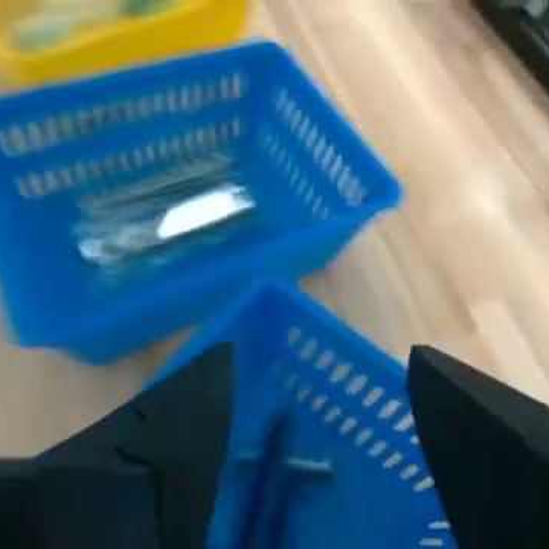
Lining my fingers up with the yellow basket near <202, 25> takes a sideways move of 5.6 cm left.
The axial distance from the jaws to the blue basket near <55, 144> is 12.5 cm.
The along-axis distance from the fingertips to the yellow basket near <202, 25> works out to 20.3 cm.
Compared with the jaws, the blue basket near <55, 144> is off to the left.
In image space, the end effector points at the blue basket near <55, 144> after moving up.
